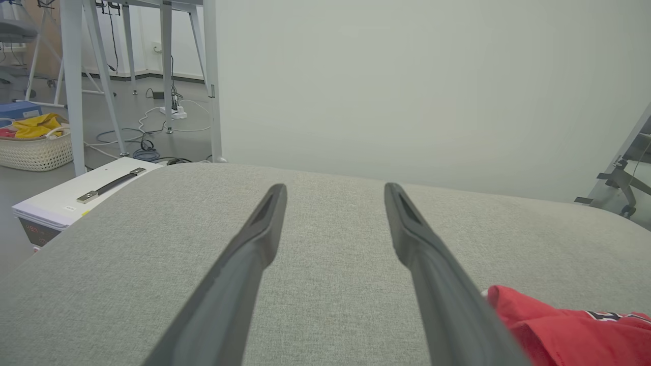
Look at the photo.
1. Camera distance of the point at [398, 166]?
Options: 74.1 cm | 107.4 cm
74.1 cm
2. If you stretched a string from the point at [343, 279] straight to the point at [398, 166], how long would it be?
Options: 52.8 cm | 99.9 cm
52.8 cm
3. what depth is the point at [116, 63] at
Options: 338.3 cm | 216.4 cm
216.4 cm
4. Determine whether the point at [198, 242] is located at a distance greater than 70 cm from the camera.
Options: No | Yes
No
